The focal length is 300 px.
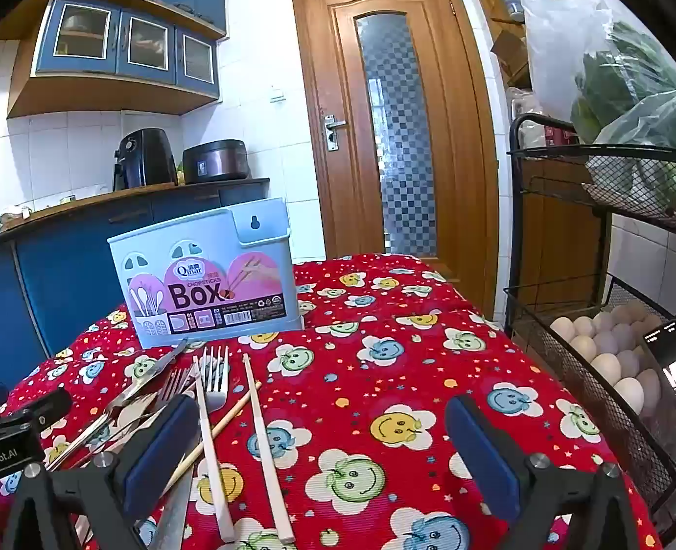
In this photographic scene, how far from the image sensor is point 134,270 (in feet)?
0.83

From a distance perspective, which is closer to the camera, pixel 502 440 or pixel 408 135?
pixel 502 440

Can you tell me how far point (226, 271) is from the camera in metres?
0.27

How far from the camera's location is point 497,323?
1.40 meters

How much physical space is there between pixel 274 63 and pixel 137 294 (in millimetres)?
1542

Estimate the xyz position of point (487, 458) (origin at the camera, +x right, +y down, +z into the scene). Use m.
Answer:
(0.046, 0.052, 0.069)

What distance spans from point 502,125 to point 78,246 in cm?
164.7

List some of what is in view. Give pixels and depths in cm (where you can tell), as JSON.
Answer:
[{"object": "wooden door", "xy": [392, 131], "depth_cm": 128.0}, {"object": "air fryer", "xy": [143, 159], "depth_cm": 89.8}, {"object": "black wire rack", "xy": [613, 352]}, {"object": "red patterned tablecloth", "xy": [368, 362], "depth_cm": 22.7}]

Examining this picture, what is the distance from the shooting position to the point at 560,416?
0.13 metres

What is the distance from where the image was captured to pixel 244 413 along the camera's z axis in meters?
0.18

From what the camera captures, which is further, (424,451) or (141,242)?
(141,242)

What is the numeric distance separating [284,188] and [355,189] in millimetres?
371

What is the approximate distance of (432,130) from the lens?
4.043ft

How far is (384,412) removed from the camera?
0.17 m

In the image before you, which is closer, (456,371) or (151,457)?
(151,457)

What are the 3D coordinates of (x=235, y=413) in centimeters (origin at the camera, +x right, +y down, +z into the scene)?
(-7.0, 9.5, 18.2)

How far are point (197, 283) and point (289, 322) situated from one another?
0.10 metres

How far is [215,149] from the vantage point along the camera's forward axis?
1.20 m
